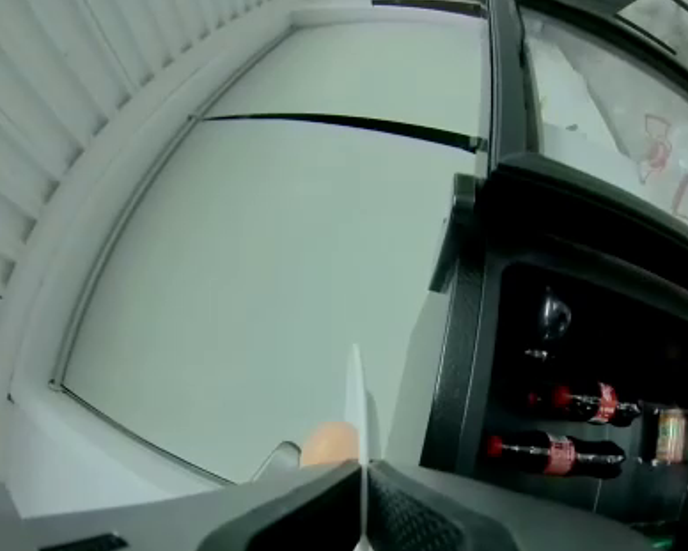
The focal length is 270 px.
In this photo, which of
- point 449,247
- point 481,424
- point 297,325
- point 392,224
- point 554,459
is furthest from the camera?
point 392,224

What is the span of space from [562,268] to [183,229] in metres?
1.39

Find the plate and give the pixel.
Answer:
[357, 438]

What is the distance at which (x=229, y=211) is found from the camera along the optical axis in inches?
47.74

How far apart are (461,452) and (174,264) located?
50.40 inches

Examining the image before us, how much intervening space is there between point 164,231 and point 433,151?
54.37 inches

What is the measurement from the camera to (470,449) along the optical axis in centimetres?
13.2

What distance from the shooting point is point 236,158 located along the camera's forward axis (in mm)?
1393

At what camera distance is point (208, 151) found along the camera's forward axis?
145.8 cm

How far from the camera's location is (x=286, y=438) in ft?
2.42

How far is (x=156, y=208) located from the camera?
129.3cm

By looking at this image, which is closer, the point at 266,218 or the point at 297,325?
the point at 297,325

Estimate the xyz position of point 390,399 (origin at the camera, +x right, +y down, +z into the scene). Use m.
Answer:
(0.146, 0.388, 0.775)

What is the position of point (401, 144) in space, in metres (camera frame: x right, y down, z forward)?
(0.286, -0.689, 1.350)

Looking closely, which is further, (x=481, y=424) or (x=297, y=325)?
(x=297, y=325)

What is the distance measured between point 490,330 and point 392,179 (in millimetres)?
1174

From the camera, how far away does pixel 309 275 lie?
3.332ft

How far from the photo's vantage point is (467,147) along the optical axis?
134.9 centimetres
